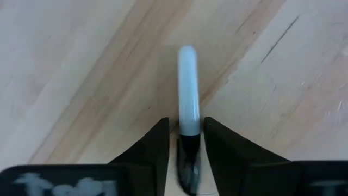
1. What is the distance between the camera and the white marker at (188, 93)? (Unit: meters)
Its depth is about 0.098 m.
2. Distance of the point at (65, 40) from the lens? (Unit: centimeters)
Approximately 10.5 cm.
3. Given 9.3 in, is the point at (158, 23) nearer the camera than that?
yes
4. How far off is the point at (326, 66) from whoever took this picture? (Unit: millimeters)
105 mm, roughly.
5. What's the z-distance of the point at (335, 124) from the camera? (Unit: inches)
4.3 in, roughly.
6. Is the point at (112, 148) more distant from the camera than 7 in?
no
